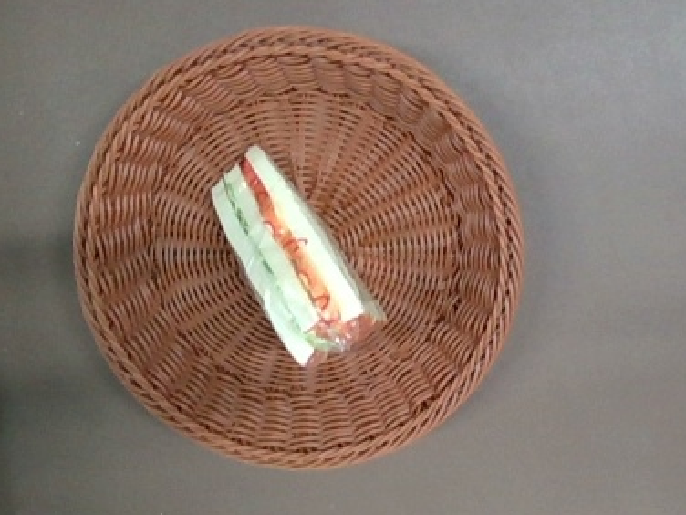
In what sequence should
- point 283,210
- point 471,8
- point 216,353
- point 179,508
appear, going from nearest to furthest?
point 283,210 < point 471,8 < point 216,353 < point 179,508

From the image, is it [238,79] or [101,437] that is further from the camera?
[101,437]

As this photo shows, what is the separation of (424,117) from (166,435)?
0.31m

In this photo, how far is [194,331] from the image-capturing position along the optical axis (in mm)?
522

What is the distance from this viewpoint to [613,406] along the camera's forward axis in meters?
0.54

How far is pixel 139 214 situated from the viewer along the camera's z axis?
19.68 inches

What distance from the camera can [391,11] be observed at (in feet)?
1.60

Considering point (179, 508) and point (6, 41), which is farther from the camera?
point (179, 508)

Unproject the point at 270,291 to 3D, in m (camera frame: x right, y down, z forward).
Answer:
(-0.041, 0.020, 0.417)

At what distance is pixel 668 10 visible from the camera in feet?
1.58

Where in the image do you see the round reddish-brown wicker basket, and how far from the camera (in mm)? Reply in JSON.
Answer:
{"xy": [152, 355], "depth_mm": 502}

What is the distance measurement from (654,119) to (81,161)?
16.11 inches

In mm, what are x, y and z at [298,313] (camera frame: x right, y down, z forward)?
(-24, 32, 402)

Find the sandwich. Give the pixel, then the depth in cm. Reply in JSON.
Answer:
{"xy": [294, 256], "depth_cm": 42.2}

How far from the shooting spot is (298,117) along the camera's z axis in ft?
1.61

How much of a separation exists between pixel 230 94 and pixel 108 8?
0.345ft

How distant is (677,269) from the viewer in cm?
51.6

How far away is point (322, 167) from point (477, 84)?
0.407 feet

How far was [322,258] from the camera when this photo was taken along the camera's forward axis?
417mm
